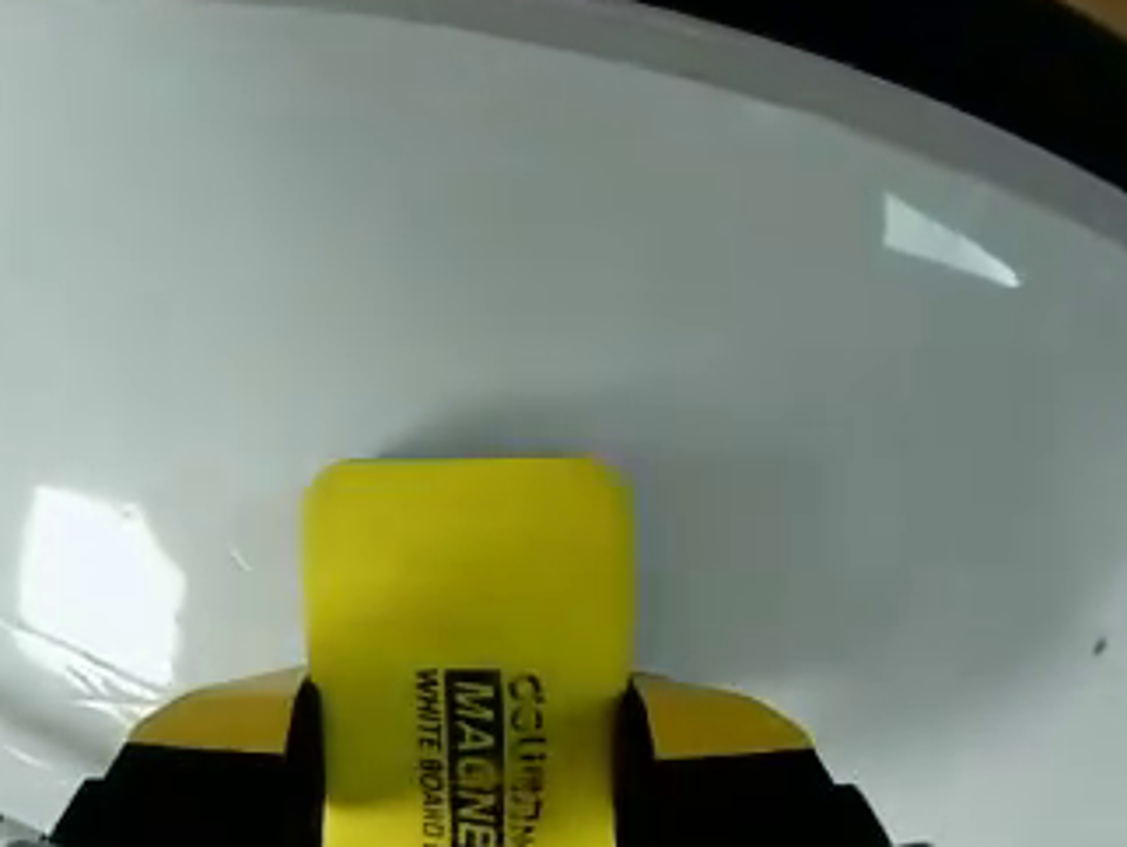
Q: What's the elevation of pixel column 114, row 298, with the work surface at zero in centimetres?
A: 0 cm
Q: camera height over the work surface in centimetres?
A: 14 cm
